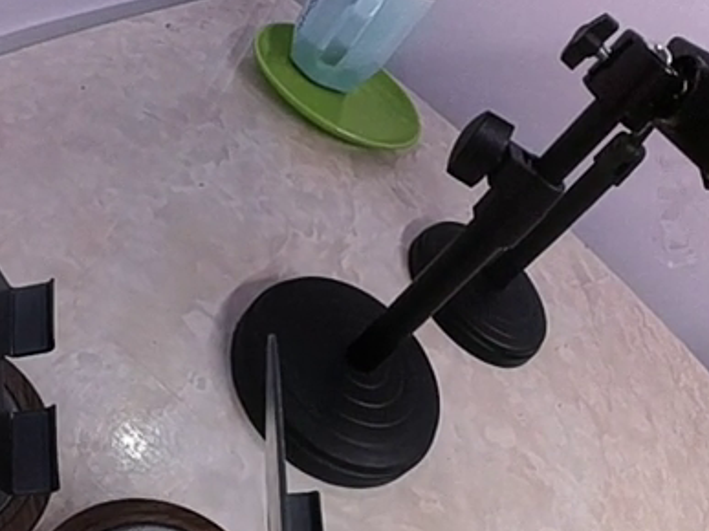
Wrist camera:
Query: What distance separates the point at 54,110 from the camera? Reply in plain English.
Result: The distance between the lens and the point at 54,110 is 32.6 centimeters.
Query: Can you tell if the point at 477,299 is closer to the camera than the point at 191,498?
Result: no
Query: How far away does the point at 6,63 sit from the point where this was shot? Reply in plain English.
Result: The distance between the camera and the point at 6,63 comes out to 32.6 centimeters.
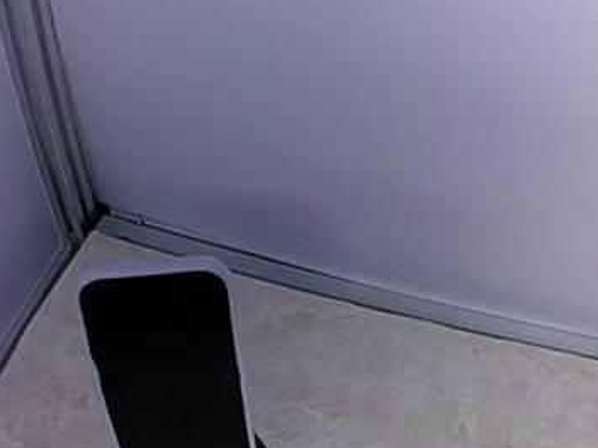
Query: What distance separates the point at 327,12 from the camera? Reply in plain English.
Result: The distance between the lens and the point at 327,12 is 35.5 centimeters.
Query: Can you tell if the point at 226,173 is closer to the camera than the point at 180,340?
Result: no
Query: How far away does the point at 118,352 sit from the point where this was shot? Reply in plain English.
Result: The distance between the camera and the point at 118,352 comes out to 27.2 centimeters.
